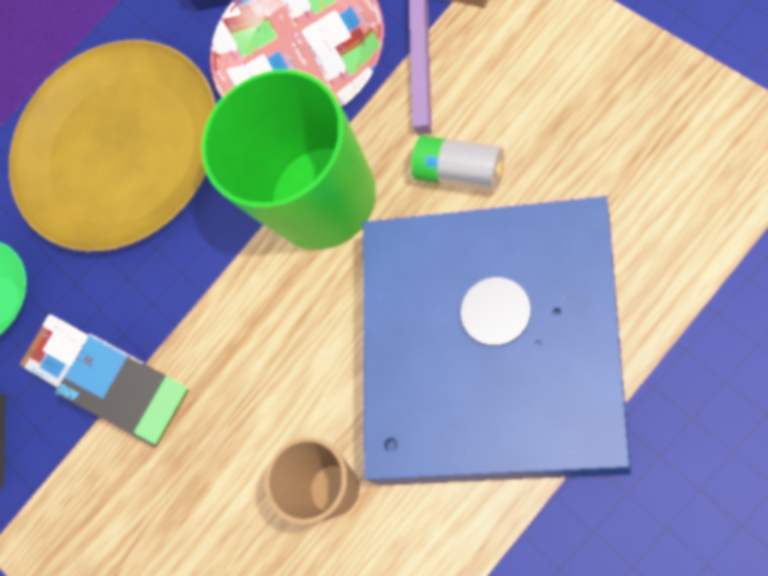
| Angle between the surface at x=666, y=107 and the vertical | 90 deg |
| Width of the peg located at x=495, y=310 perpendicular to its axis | 4.5 cm |
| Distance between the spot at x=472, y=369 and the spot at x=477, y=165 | 14.8 cm |
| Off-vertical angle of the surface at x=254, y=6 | 56 deg |
